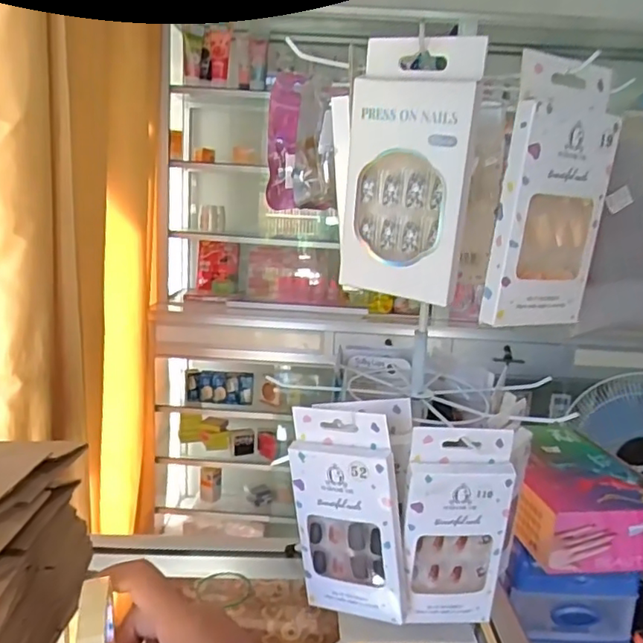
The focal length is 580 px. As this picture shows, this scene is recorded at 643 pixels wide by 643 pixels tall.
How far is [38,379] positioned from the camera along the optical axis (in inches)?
44.94

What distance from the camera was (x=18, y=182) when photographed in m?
1.050

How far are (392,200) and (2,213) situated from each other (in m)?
0.961

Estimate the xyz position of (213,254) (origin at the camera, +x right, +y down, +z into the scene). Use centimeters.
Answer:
(-39.5, -24.7, 213.3)

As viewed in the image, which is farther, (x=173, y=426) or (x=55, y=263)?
(x=173, y=426)

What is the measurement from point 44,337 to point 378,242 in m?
0.987

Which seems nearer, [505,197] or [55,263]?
[505,197]

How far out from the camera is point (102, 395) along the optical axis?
148.3 centimetres

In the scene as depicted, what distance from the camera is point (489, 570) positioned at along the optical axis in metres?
0.392

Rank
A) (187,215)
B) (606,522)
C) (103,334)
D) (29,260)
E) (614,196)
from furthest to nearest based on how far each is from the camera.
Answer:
(187,215)
(103,334)
(29,260)
(606,522)
(614,196)

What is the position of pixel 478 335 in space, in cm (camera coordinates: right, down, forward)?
(48.8, 4.3, 179.9)

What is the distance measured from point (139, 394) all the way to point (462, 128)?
1517 mm

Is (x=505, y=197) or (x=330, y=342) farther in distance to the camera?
(x=330, y=342)

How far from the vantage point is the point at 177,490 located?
2.320 meters

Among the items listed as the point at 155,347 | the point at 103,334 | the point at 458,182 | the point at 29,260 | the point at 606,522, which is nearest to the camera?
the point at 458,182

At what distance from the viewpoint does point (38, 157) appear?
107.1 cm

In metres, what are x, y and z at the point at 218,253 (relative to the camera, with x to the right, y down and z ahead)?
(-0.378, -0.250, 2.132)

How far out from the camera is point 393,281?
0.342 meters

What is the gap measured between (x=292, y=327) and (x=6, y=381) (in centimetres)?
89.5

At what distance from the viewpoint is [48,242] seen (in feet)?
3.680

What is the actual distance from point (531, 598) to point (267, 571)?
0.890 feet

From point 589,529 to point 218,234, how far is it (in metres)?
1.670

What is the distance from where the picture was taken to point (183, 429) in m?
2.045
